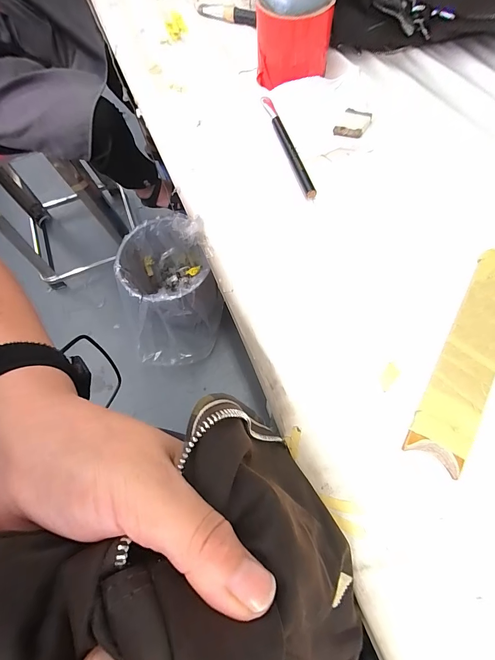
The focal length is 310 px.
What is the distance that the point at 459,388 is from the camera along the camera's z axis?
21.2 cm

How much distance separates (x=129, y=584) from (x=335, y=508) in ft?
0.446

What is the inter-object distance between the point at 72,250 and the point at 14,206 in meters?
0.287

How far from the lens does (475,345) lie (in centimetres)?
22.3

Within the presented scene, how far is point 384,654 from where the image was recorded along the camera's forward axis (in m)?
0.179

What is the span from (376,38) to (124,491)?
0.516m

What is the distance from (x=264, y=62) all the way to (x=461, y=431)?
41.5 cm

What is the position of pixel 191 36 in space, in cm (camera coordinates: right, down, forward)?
(-7.4, -38.4, 41.1)

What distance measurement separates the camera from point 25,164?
1.095m

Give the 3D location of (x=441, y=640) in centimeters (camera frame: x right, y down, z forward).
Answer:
(11.1, 17.7, 17.9)

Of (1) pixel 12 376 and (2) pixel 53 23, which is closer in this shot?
(1) pixel 12 376

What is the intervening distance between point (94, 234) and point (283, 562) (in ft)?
5.074

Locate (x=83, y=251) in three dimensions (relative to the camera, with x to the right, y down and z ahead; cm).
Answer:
(-75.0, -35.8, 143.7)

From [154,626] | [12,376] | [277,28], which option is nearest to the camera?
[154,626]

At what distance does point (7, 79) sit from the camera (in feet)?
2.055

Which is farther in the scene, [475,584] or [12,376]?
[475,584]

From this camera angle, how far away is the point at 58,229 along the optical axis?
135.9cm

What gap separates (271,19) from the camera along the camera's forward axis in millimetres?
312

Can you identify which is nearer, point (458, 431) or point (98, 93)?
point (458, 431)

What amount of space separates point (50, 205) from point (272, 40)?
127.3 cm

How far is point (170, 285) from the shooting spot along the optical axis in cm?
101.9

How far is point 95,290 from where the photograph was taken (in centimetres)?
119.2

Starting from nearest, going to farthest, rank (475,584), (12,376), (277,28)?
(12,376) < (475,584) < (277,28)
